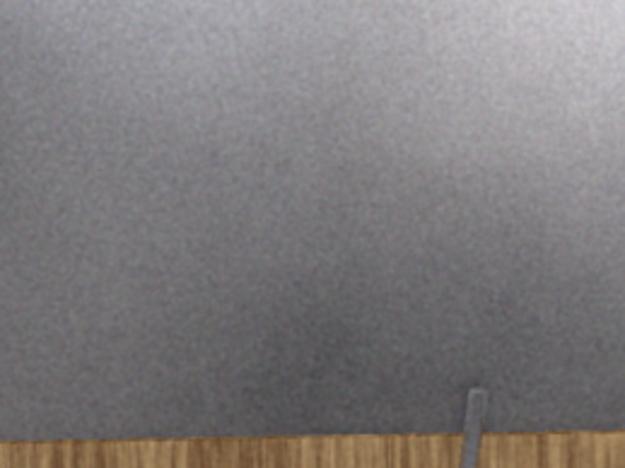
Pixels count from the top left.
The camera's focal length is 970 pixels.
**Question:** What is the depth value of the spot at pixel <3, 138>?
(a) 30.5 centimeters (b) 15.5 centimeters (c) 21.7 centimeters
**Answer:** (b)

**Question:** I want to know how far the spot at pixel <558, 126> is from the camera.
(a) 14.4 centimeters (b) 7.1 centimeters
**Answer:** (a)

**Question:** Can you estimate how far the spot at pixel <558, 126> is from the spot at pixel <445, 100> in cm?
**Answer:** 1.8 centimeters

**Question:** Guess how far the spot at pixel <445, 100> is from the lens.
(a) 27.1 centimeters (b) 14.6 centimeters (c) 4.2 centimeters (d) 7.8 centimeters
**Answer:** (b)

**Question:** How far does the spot at pixel <249, 13> lie from the point of view of this shot?
(a) 14.7 centimeters (b) 31.6 centimeters (c) 145.6 centimeters (d) 67.8 centimeters
**Answer:** (a)

**Question:** What is the direct line distance between the spot at pixel <249, 13> and the spot at pixel <3, 138>?
(a) 4.3 centimeters (b) 8.5 centimeters
**Answer:** (a)

